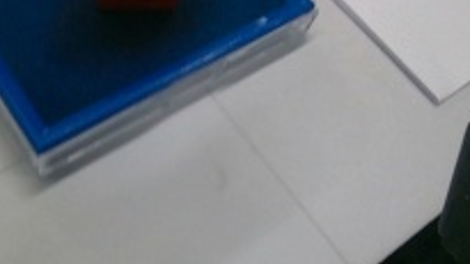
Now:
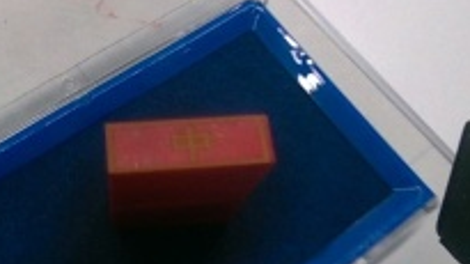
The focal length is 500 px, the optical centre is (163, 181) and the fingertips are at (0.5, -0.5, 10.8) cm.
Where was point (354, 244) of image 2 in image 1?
[257, 28]
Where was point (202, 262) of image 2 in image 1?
[155, 30]
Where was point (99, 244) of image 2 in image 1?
[88, 17]
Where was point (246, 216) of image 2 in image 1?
[185, 7]
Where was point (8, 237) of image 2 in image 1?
[28, 10]
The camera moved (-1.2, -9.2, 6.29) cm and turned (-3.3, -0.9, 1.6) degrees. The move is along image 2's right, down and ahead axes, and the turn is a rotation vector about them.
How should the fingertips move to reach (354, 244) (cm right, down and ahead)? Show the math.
In image 1: (257, 28)
Lens distortion: small
Corrected for the turn = (257, 28) rotated by (3.3, 0.9, -1.6) degrees = (262, -7)
Shift in y = -7 - 244 = -251 px
Pixels from centre = -7 - 181 = -188 px
Depth = (focal length * move down - pixels from centre * move ahead) / shift = (500 * (-9.2) - (-188) * 6.29) / (-251) = (-4600 - (-1182.52)) / (-251) = -3417.48 / (-251) = 13.6 cm
Right of the camera = (x - centre x) * depth / focal length = (354 - 163) * 13.6 / 500 = 5.2 cm
Down from the camera = (y - centre y) * depth / focal length = (244 - 181) * 13.6 / 500 = 1.7 cm
From the fingertips = (right, down, depth) - fingertips = (5.2, 1.7, 13.6) - (0.5, -0.5, 10.8) = (4.7, 2.2, 2.8) cm
If I closed now, would that point be between the fingertips? no
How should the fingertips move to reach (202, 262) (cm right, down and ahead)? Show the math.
In image 1: (155, 30)
Lens distortion: small
Corrected for the turn = (155, 30) rotated by (3.3, 0.9, -1.6) degrees = (158, -2)
Shift in y = -2 - 262 = -264 px
Pixels from centre = -2 - 181 = -183 px
Depth = (focal length * move down - pixels from centre * move ahead) / shift = (500 * (-9.2) - (-183) * 6.29) / (-264) = (-4600 - (-1151.07)) / (-264) = -3448.93 / (-264) = 13.1 cm
Right of the camera = (x - centre x) * depth / focal length = (202 - 163) * 13.1 / 500 = 1.0 cm
Down from the camera = (y - centre y) * depth / focal length = (262 - 181) * 13.1 / 500 = 2.1 cm
From the fingertips = (right, down, depth) - fingertips = (1.0, 2.1, 13.1) - (0.5, -0.5, 10.8) = (0.5, 2.6, 2.3) cm
If I closed now, would that point be between the fingertips? no
